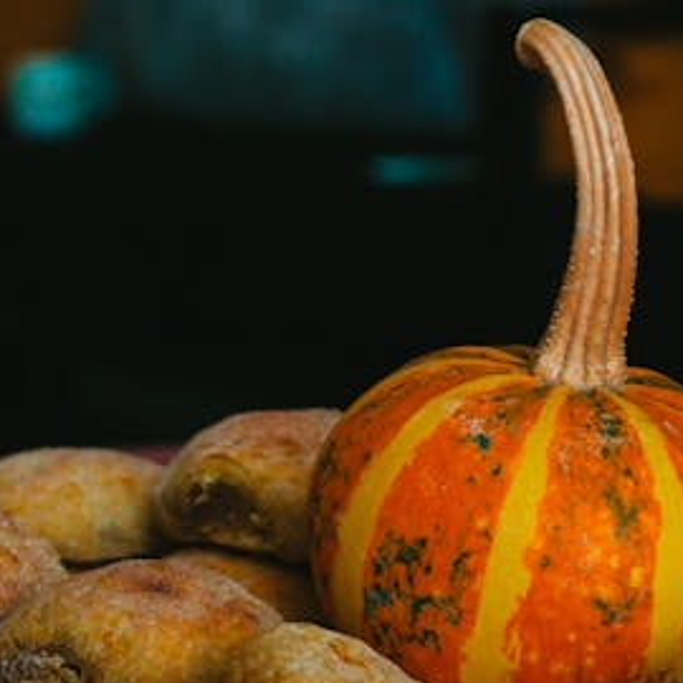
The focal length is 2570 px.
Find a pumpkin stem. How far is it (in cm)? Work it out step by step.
Location: (598, 218)
Edge pixels: (578, 39), (598, 385)
Size in the image = sqrt((598 - 578)**2 + (385 - 39)**2) = 347 px
Real size ~ 6.6 cm
Distance = focal length * real size / size in the image = 2570 * 6.6 / 347 = 48.9 cm
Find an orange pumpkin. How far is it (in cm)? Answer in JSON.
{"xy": [550, 486], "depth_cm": 47.7}
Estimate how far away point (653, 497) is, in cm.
47.8
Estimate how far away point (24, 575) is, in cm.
49.6
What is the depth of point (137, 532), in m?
0.559
